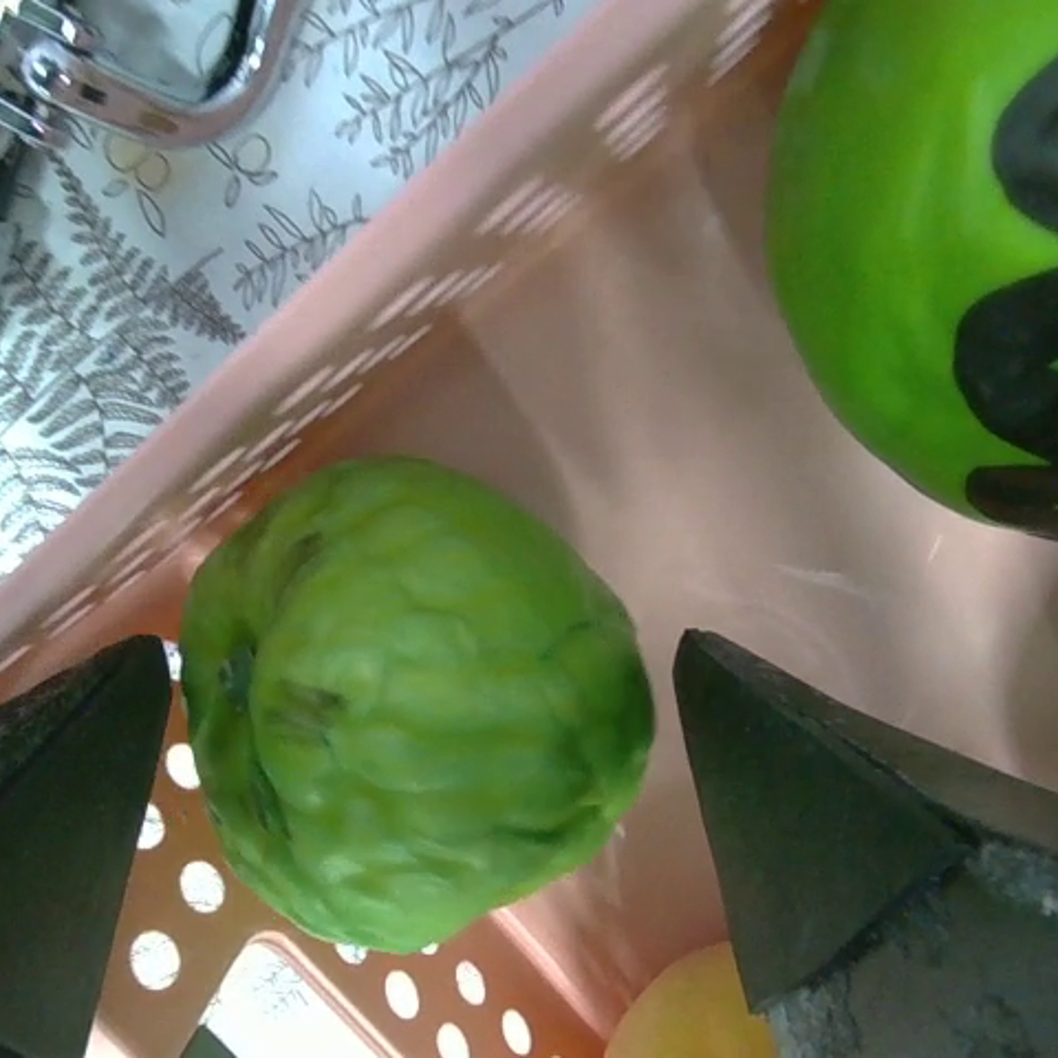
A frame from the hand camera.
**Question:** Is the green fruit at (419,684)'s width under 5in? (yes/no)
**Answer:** yes

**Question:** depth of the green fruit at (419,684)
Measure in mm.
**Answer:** approximately 108mm

